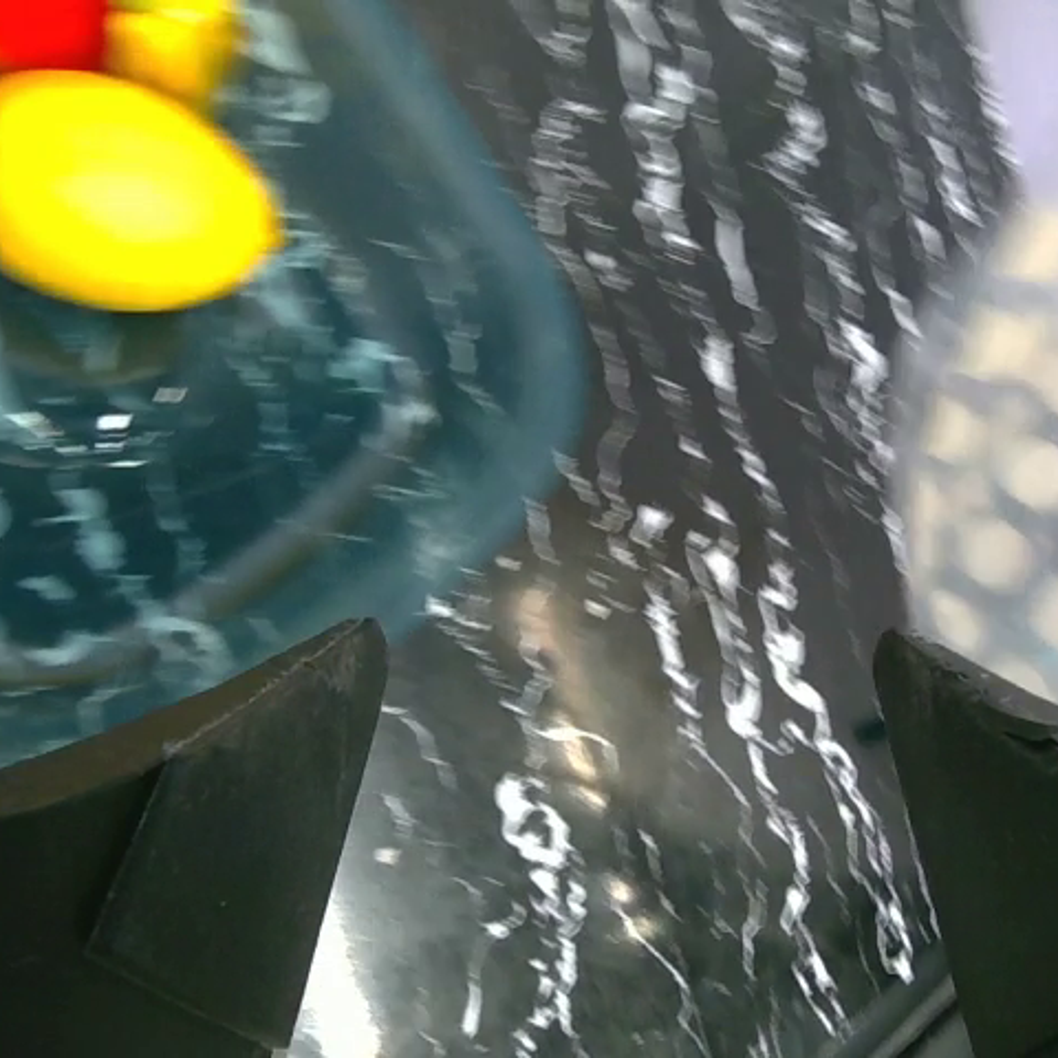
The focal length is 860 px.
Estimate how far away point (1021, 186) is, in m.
0.691
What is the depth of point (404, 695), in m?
0.338
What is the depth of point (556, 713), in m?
0.376
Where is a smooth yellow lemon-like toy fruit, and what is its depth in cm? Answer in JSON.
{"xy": [87, 181], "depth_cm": 23.7}
